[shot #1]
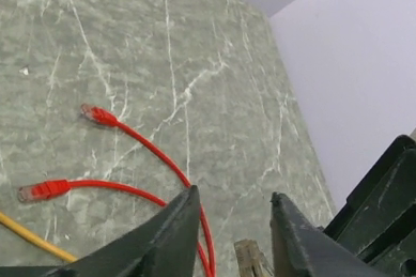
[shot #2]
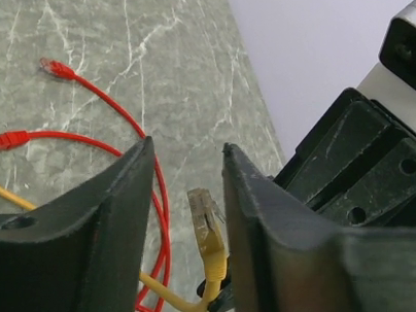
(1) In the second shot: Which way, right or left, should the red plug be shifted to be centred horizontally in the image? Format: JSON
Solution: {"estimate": "right"}
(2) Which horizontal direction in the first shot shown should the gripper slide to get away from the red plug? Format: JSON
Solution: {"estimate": "right"}
